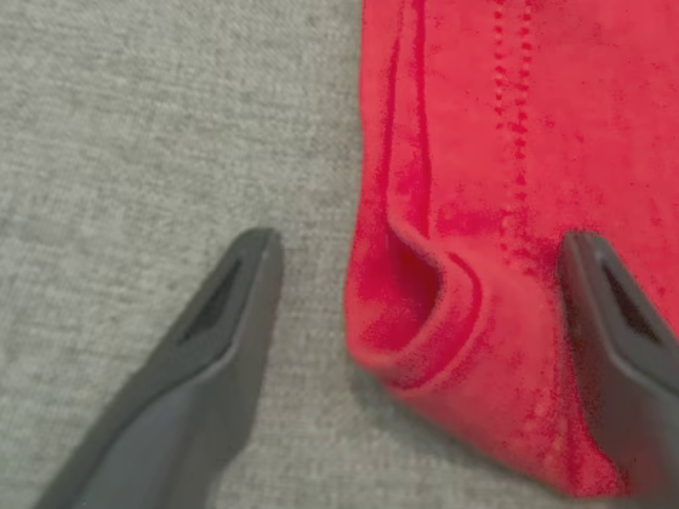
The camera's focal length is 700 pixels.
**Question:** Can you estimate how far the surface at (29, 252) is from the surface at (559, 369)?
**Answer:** 6.9 cm.

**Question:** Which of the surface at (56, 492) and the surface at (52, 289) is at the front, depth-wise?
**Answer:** The surface at (56, 492).

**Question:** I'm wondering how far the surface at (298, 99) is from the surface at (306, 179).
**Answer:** 1.5 cm.

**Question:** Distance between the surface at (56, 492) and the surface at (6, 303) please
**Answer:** 3.0 cm.

